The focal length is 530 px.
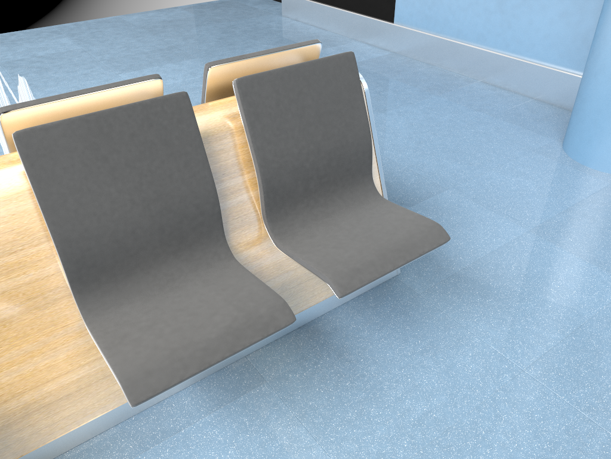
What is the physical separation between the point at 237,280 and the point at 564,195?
1.97 m

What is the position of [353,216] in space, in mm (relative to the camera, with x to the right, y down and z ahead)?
(176, -49, 1939)

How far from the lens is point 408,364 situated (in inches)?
73.1

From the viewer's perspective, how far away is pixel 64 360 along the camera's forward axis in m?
1.56

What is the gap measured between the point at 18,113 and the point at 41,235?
354 millimetres

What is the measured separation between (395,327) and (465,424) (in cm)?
45

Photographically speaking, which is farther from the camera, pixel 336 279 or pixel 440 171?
pixel 440 171

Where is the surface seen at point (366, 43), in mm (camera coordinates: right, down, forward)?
(593, -1802, 5130)

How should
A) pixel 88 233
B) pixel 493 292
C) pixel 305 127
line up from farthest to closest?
pixel 493 292, pixel 305 127, pixel 88 233

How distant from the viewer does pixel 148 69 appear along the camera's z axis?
14.9ft

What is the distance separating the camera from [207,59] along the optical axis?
4769mm

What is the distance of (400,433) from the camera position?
163 centimetres

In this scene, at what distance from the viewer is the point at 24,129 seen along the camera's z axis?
53.6 inches

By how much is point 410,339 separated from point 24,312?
1.28m

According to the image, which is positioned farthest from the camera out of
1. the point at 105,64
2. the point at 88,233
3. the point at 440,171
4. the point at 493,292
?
the point at 105,64

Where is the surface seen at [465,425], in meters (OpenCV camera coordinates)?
(0.50, 0.61, 1.65)

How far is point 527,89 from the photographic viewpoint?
12.9 ft

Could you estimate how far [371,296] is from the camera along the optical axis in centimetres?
215

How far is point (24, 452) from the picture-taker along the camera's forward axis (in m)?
1.53

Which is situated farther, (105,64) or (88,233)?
(105,64)

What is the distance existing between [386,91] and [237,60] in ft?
7.97

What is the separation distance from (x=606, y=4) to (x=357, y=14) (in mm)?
2735

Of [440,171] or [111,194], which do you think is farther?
[440,171]
